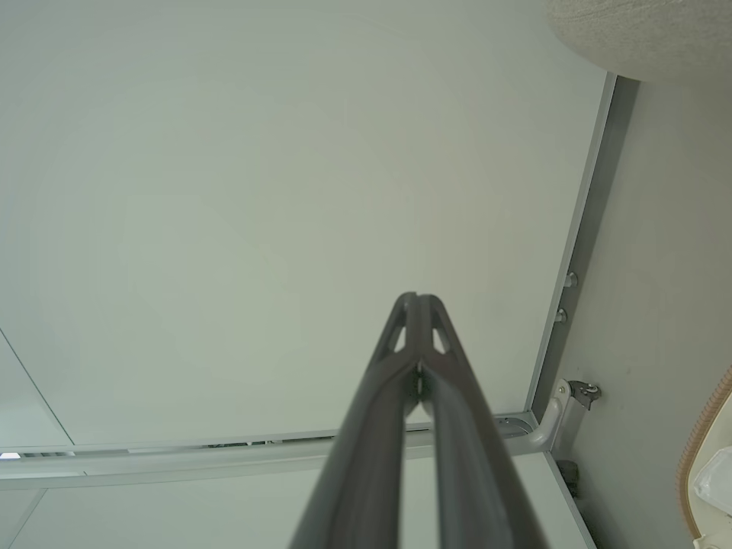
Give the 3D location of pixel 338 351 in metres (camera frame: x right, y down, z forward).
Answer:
(-0.058, 0.169, 0.838)

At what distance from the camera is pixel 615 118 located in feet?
2.119

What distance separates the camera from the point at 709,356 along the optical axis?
490mm

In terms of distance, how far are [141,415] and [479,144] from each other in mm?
931

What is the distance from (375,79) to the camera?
56.3cm

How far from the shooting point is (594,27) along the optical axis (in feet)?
0.867

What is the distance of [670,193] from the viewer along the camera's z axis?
0.547m

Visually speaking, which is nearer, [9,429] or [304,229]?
[304,229]

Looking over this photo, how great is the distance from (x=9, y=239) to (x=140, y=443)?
54.5 cm

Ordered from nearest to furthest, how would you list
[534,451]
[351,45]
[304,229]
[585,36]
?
1. [585,36]
2. [351,45]
3. [304,229]
4. [534,451]

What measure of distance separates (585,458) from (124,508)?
40.88 inches

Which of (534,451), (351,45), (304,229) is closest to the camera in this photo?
(351,45)

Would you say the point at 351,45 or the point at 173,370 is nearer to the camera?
the point at 351,45

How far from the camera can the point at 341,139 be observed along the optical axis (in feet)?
1.993

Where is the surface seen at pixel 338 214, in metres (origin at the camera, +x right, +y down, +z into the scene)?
(-0.047, -0.107, 0.676)

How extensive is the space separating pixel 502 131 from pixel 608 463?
0.709m

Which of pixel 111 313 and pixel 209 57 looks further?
pixel 111 313

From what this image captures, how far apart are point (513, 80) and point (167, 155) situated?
0.556 metres

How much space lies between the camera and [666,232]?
1.843ft

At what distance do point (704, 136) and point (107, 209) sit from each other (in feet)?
3.063

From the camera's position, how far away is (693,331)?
1.693 feet

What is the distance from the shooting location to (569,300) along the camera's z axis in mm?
860

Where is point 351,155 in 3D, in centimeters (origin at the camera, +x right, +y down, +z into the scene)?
(-2.3, -19.6, 62.3)
